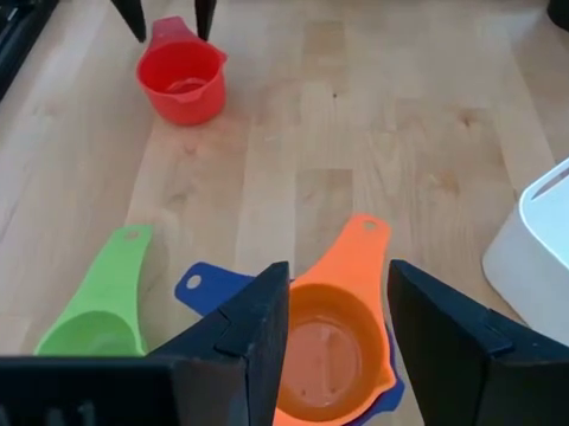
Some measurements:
Need depth of the orange plastic cup located at (328,349) from the camera.
A. 0.524 m
B. 0.249 m
B. 0.249 m
Depth-wise, how much farther is the spot at (547,53) than the spot at (13,297)?
A. 0.056 m
B. 0.114 m
C. 0.234 m
B. 0.114 m
Depth estimate for the spot at (401,317), please.
A. 0.094 m
B. 0.133 m
C. 0.188 m
A. 0.094 m
what depth is the spot at (330,289) at
A. 0.229 m
B. 0.104 m
A. 0.229 m
In this picture, how far from the camera is the spot at (217,66)?
A. 0.165 m
B. 0.243 m
C. 0.358 m
D. 0.528 m
C. 0.358 m
Looking at this photo, is the spot at (504,388) or the spot at (492,161) farther from where the picture was taken?
A. the spot at (504,388)
B. the spot at (492,161)
B. the spot at (492,161)
Kindly provide the distance between the spot at (330,289) and the orange plastic cup located at (328,349).
A. 0.049 m
B. 0.034 m
A. 0.049 m
